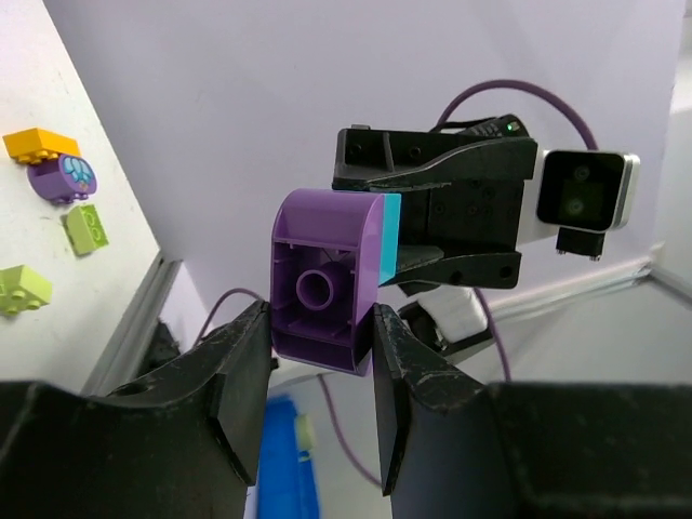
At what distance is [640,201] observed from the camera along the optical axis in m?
0.84

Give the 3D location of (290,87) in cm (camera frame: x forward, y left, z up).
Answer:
(66.0, 7.4, 27.5)

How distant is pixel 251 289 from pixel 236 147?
0.27 metres

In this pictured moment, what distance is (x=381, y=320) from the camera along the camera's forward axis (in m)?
0.12

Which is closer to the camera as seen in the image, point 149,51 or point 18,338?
point 18,338

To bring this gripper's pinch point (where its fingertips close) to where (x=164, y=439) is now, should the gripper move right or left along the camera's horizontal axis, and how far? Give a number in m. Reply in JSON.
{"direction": "left", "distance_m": 0.018}

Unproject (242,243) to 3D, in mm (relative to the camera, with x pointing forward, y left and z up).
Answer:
(762, 171, 35)

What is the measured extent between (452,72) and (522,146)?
1.800 feet

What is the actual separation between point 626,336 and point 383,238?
3.983 ft

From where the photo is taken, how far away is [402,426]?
7.9 cm

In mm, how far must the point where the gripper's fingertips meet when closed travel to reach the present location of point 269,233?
627

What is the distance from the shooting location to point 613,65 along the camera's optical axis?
72.2 cm

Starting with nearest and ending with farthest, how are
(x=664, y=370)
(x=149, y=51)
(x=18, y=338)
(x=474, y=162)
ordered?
(x=474, y=162) → (x=18, y=338) → (x=149, y=51) → (x=664, y=370)

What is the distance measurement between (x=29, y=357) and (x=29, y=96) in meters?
0.28

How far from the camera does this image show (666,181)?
2.961 feet

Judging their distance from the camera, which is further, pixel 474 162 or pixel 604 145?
pixel 604 145

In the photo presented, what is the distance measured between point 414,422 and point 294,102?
670mm

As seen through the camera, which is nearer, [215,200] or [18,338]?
[18,338]

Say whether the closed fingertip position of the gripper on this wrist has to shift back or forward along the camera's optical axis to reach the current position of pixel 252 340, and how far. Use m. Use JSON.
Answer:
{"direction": "back", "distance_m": 0.039}

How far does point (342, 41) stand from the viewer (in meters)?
0.64

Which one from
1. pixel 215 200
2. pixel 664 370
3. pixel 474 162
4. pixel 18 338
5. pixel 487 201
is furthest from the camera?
pixel 664 370

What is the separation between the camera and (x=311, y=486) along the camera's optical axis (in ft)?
3.37

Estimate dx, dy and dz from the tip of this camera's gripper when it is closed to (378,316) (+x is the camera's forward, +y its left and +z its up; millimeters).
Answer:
(-24, -17, 1)

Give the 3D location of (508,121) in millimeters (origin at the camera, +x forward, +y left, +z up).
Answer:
(304, -123, 102)

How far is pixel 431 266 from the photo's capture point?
0.20 meters

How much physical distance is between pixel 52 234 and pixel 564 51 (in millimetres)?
788

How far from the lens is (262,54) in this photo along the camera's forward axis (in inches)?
24.94
